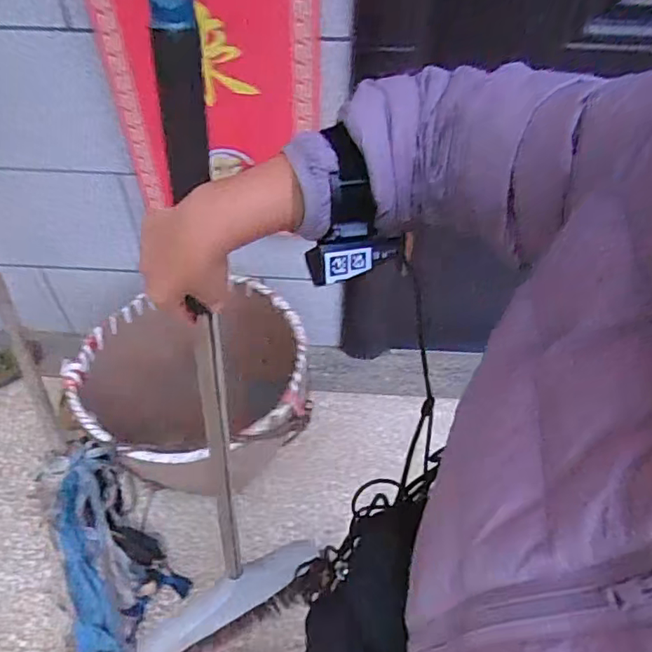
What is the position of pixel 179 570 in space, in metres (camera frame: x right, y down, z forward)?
(-0.320, 0.535, 1.206)

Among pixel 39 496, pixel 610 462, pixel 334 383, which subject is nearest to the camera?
pixel 610 462

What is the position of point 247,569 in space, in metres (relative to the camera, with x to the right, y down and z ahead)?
(-0.128, 0.394, 0.891)

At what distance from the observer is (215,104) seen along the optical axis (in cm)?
108.0

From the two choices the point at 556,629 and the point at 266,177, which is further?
the point at 266,177

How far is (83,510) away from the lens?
125.3 cm

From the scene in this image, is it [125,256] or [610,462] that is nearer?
[610,462]

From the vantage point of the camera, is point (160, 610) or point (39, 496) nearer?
point (160, 610)

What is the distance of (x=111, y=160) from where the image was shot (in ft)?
3.938

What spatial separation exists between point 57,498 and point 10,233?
2.135ft

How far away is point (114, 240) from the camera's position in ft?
4.478

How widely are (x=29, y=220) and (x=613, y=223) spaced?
139.4 centimetres

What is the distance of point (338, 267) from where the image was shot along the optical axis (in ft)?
1.335

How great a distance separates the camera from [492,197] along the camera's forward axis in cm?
32.7

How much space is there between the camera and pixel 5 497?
1.325m

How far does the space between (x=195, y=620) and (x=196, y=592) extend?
13.13 inches

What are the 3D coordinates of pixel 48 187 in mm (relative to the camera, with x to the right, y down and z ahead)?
(-633, -316, 1255)

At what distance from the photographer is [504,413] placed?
25.7 cm

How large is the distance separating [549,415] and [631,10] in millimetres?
948

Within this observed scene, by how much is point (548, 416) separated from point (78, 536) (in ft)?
4.143

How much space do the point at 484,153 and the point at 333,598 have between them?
32.2 centimetres

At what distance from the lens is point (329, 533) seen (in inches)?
50.14

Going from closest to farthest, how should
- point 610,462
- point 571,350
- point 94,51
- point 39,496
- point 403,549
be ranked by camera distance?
point 610,462 < point 571,350 < point 403,549 < point 94,51 < point 39,496
